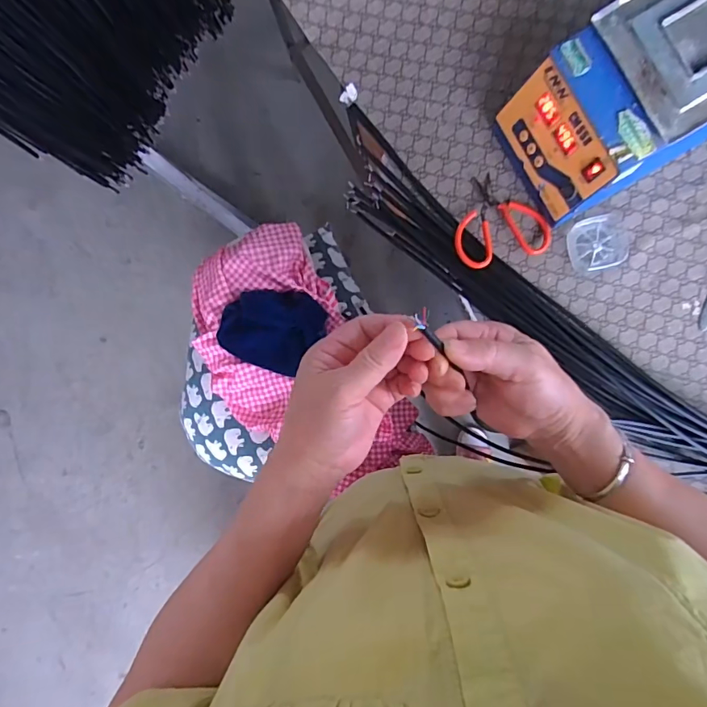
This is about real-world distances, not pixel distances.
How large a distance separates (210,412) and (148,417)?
0.676 meters

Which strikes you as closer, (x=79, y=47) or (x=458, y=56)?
(x=458, y=56)

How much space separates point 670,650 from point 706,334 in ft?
1.432

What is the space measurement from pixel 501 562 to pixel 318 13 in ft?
2.006

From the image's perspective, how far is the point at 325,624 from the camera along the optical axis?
20.6 centimetres

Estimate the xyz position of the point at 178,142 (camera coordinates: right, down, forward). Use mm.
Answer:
(-464, -549, 1326)

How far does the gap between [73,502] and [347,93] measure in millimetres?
1199

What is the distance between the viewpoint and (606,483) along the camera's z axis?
0.999ft

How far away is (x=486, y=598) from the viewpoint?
212 millimetres

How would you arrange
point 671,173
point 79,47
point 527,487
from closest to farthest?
point 527,487, point 671,173, point 79,47

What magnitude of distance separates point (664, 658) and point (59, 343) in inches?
56.44

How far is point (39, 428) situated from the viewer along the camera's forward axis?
1.246 metres

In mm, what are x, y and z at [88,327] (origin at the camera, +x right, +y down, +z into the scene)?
(-704, -56, 1270)

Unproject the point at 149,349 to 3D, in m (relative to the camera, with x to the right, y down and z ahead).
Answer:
(-0.544, 0.003, 1.265)

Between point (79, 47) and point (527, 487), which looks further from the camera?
point (79, 47)

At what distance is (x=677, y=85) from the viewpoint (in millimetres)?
426

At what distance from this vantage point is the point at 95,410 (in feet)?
4.069

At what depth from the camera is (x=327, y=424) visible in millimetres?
265

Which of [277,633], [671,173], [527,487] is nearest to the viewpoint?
[277,633]

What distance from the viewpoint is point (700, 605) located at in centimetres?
18.9

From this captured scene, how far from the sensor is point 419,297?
115.4cm

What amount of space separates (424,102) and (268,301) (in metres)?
0.296
